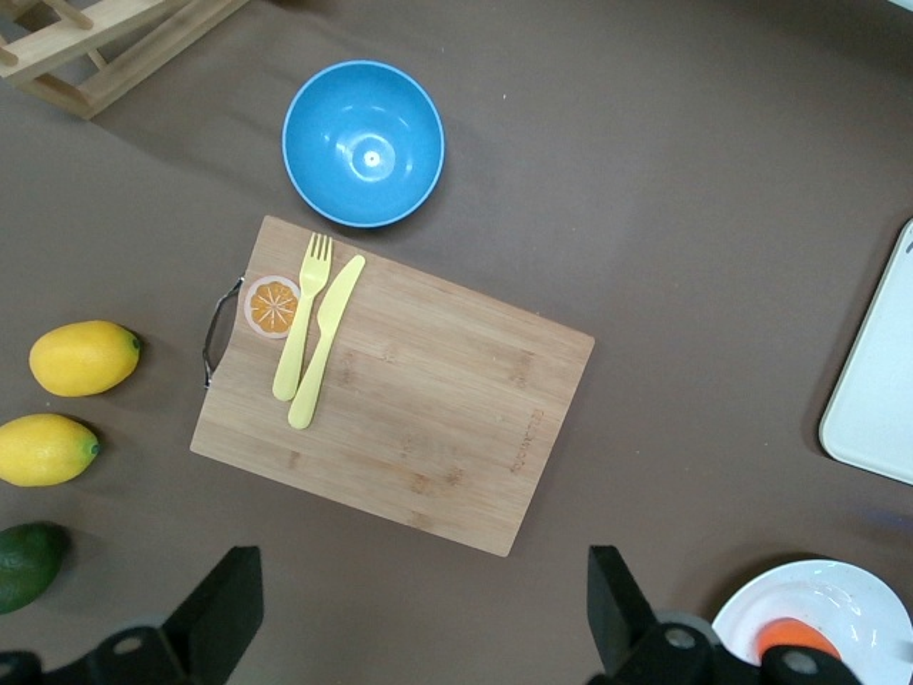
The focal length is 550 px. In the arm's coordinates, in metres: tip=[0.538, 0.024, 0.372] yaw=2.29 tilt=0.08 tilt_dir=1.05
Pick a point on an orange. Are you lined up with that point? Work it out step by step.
Orange: pixel (271, 303)
Going straight down, the gripper lands at: (440, 351)
Gap right in the picture ≈ -0.156 m
Gap up in the picture ≈ 0.049 m
Picture right, in the arm's axes = (cos(yaw), sin(yaw)) = (cos(2.29), sin(2.29)) = (-0.659, 0.752)
Picture up, in the arm's axes = (-sin(yaw), cos(yaw)) = (-0.752, -0.659)
Move = gap right · picture right + gap up · picture up = -0.156 · (-0.659, 0.752) + 0.049 · (-0.752, -0.659) = (0.066, -0.150) m
New position = tip + move = (0.538, 0.024) + (0.066, -0.150) = (0.604, -0.126) m
Length of the move = √(0.066² + (-0.150)²) = 0.164 m
Lined up (within 0.02 m)? 0.164 ≥ 0.02, so no
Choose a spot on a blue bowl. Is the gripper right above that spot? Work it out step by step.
Blue bowl: pixel (363, 132)
Going straight down, the gripper lands at: (440, 351)
Gap right in the picture ≈ -0.066 m
Gap up in the picture ≈ 0.201 m
Picture right, in the arm's axes = (cos(yaw), sin(yaw)) = (cos(2.29), sin(2.29)) = (-0.659, 0.752)
Picture up, in the arm's axes = (-sin(yaw), cos(yaw)) = (-0.752, -0.659)
Move = gap right · picture right + gap up · picture up = -0.066 · (-0.659, 0.752) + 0.201 · (-0.752, -0.659) = (-0.108, -0.182) m
New position = tip + move = (0.538, 0.024) + (-0.108, -0.182) = (0.430, -0.158) m
Length of the move = √((-0.108)² + (-0.182)²) = 0.212 m
Lined up (within 0.02 m)? 0.212 ≥ 0.02, so no
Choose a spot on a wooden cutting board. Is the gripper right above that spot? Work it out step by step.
Wooden cutting board: pixel (451, 384)
Going straight down, the gripper lands at: (440, 351)
Gap right in the picture ≈ 0.010 m
Gap up in the picture ≈ -0.033 m
Picture right, in the arm's axes = (cos(yaw), sin(yaw)) = (cos(2.29), sin(2.29)) = (-0.659, 0.752)
Picture up, in the arm's axes = (-sin(yaw), cos(yaw)) = (-0.752, -0.659)
Move = gap right · picture right + gap up · picture up = 0.010 · (-0.659, 0.752) + (-0.033) · (-0.752, -0.659) = (0.018, 0.029) m
New position = tip + move = (0.538, 0.024) + (0.018, 0.029) = (0.556, 0.053) m
Length of the move = √(0.018² + 0.029²) = 0.034 m
Lined up (within 0.02 m)? 0.034 ≥ 0.02, so no
